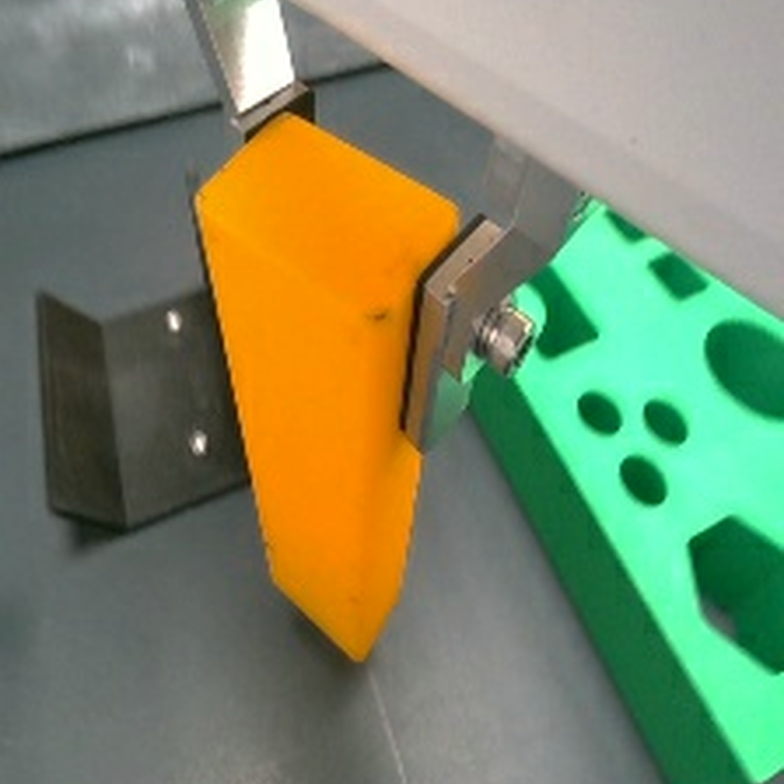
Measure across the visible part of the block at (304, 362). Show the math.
Physical size ≈ 15.1 cm
Edges: (272, 572), (338, 140)
Size in the image = √((338 - 272)² + (572 - 140)²) = 437 px
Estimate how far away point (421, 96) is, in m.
0.48
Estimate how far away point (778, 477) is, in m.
0.25
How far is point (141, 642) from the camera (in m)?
0.27
